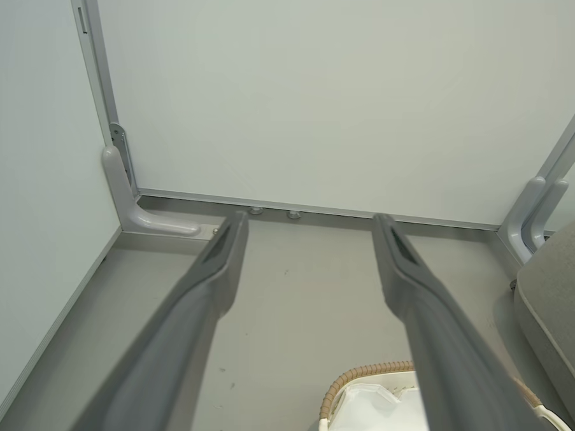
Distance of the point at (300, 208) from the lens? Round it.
About 81cm.
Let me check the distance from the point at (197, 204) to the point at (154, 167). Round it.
Around 13cm, point to point.
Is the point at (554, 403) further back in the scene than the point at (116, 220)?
no
